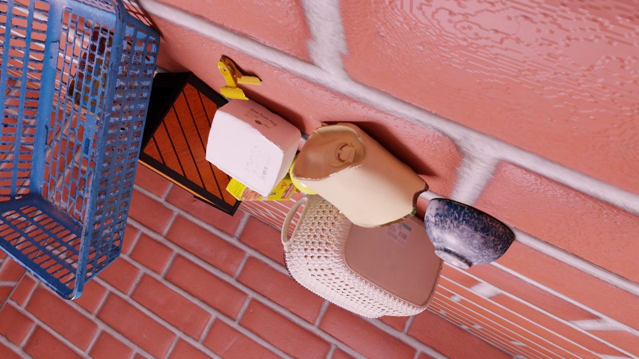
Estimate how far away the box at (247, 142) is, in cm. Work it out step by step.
Opposite edges: (212, 120), (289, 168)
True span ≈ 12.3 cm
Span in pixels = sqrt((289 - 212)^2 + (168 - 120)^2) = 91 px
Focal length ≈ 460 px
Depth = focal length * true span / span in pixels = 460 * 12.3 / 91 = 62.2 cm
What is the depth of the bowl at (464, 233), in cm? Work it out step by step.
Opposite edges: (425, 212), (506, 250)
True span ≈ 11.6 cm
Span in pixels = sqrt((506 - 425)^2 + (250 - 212)^2) = 89 px
Depth = focal length * true span / span in pixels = 460 * 11.6 / 89 = 60.0 cm
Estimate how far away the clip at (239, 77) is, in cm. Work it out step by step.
Opposite edges: (220, 57), (260, 84)
True span ≈ 5.4 cm
Span in pixels = sqrt((260 - 220)^2 + (84 - 57)^2) = 48 px
Depth = focal length * true span / span in pixels = 460 * 5.4 / 48 = 51.8 cm
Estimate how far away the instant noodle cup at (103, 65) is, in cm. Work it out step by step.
Opposite edges: (70, 74), (153, 74)
True span ≈ 12.4 cm
Span in pixels = 153 - 70 = 83 px
Depth = focal length * true span / span in pixels = 460 * 12.4 / 83 = 68.7 cm
